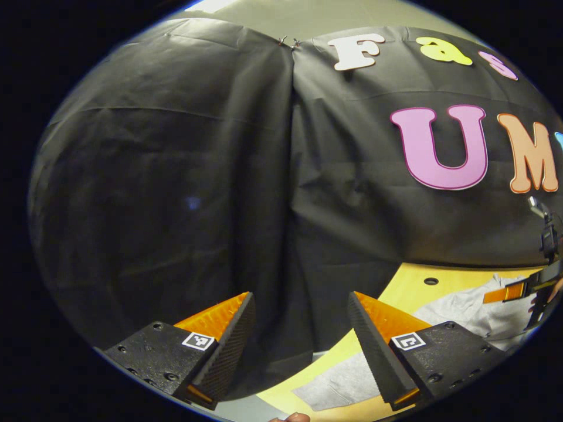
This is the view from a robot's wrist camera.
Judging from the image, how far is the surface at (419, 142) from the surface at (152, 159)? Measure in m. A rough figure will do.
Around 0.71 m.
Estimate the distance from the camera to the surface at (324, 249). Measure in m. A rough figure will do.
Around 0.68 m.
Determine whether the surface at (333, 200) is positioned farther from the camera than the surface at (152, 159).
Yes.
Can you measure the surface at (324, 249) to the surface at (292, 344)? Measure in m. A rough figure will do.
Around 0.54 m.
Check which of the surface at (292, 344) and the surface at (224, 80) is farther from the camera.
The surface at (292, 344).
i need the depth for the surface at (419, 142)
Measure in m. A rough figure will do.
Around 0.43 m.
The surface at (287, 159) — depth? Measure in m. A rough figure will do.
Around 0.63 m.
How much is the distance from the surface at (224, 80) to the surface at (287, 159)? Measure in m. A rough figure will do.
Around 0.37 m.
